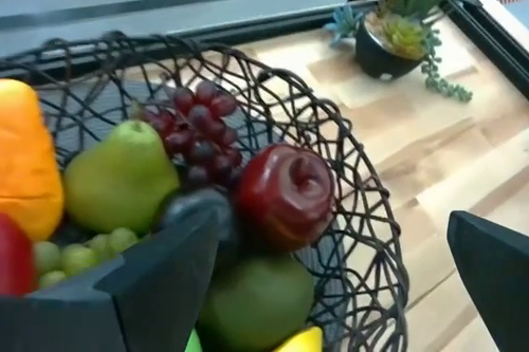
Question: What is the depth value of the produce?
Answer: 22.4 cm

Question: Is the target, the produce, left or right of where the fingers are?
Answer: Left

